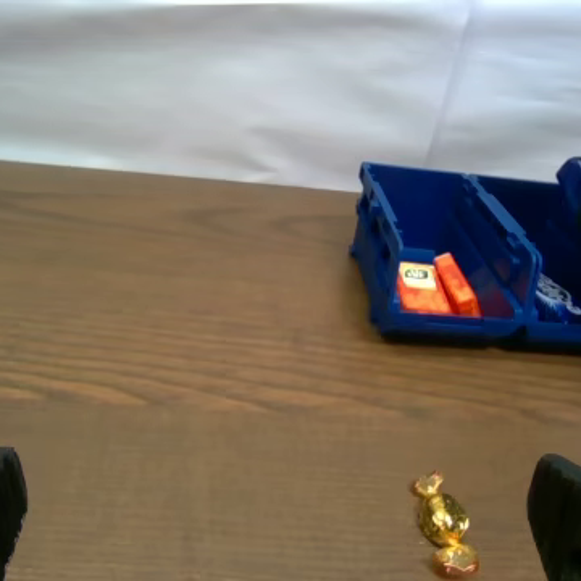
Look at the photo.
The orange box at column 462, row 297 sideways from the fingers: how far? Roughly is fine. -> Estimate: 14 cm right.
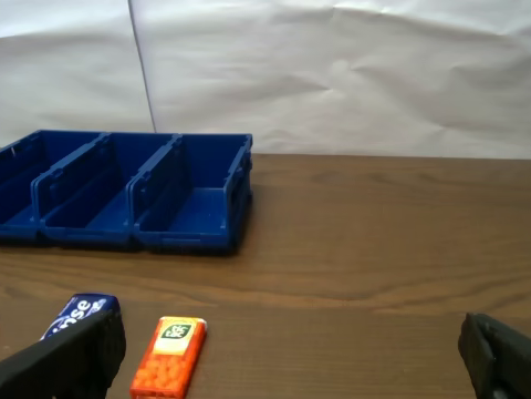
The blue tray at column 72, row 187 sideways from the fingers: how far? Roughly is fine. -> Estimate: 26 cm left.
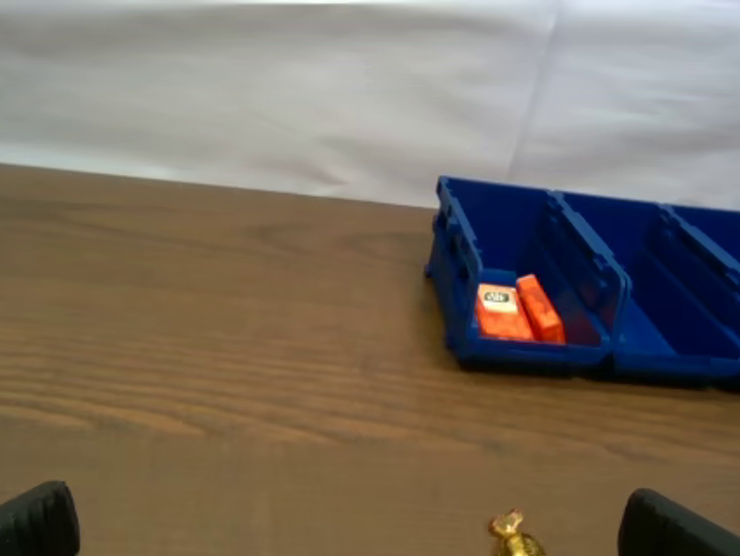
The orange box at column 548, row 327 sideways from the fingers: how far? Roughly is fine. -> Estimate: 14 cm right.
